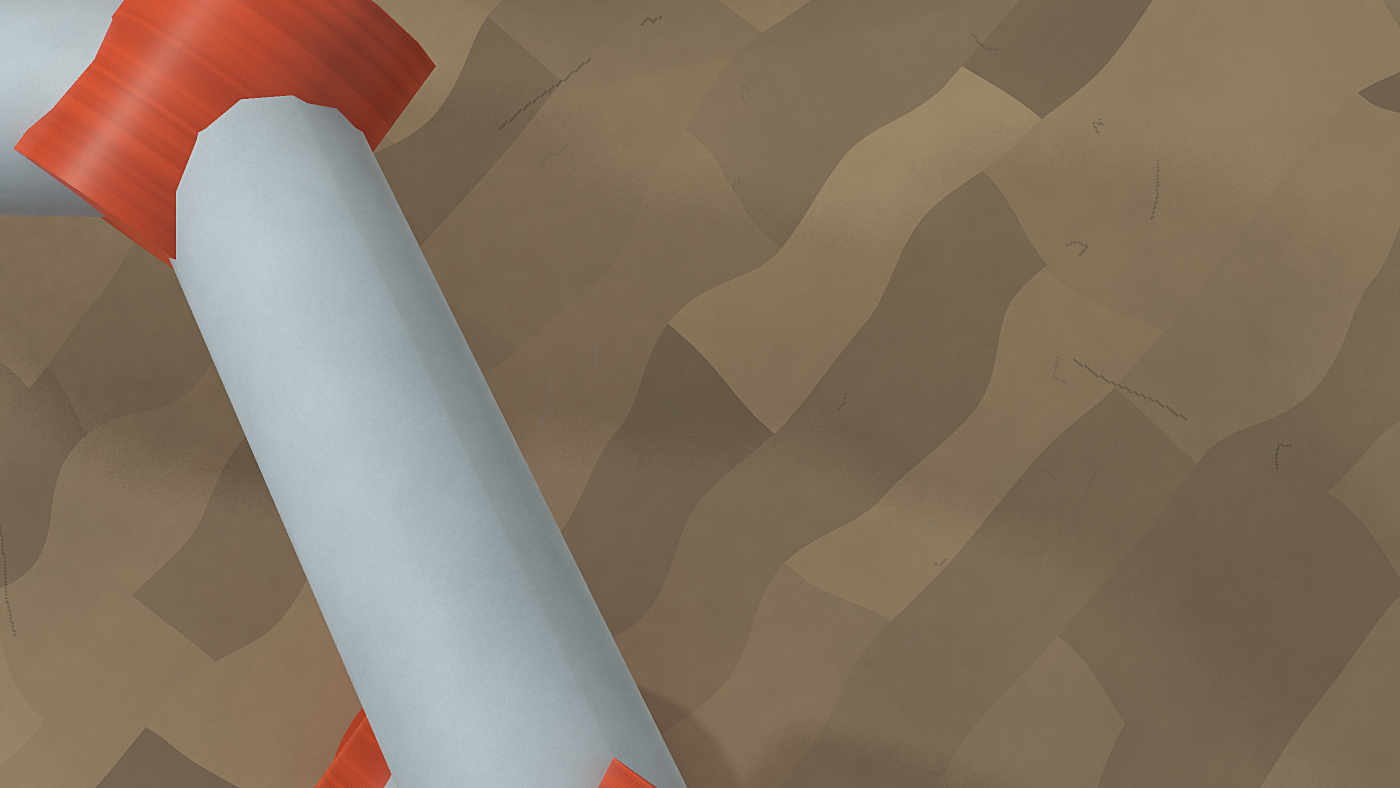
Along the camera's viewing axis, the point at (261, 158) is 701 mm out.
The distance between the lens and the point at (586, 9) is 957 mm.
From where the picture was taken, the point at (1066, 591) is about 930 mm away.
